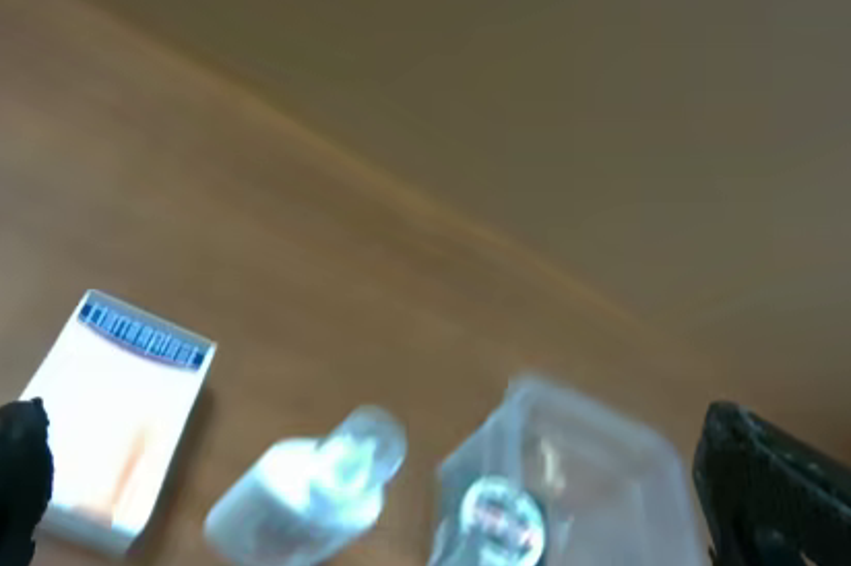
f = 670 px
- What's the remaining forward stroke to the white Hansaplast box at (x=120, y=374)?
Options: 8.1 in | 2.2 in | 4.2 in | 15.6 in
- 8.1 in
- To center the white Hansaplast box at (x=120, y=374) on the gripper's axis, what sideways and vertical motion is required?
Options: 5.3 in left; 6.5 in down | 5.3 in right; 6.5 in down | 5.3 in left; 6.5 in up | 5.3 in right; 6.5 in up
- 5.3 in left; 6.5 in down
